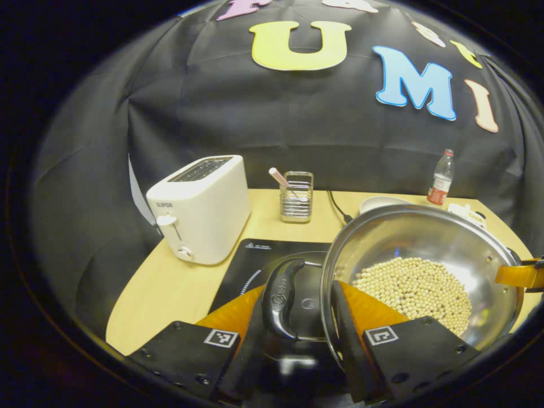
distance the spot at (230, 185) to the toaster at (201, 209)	4.2 inches
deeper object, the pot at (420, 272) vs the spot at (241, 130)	The spot at (241, 130)
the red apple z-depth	Red apple not found
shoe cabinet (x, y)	Not in frame
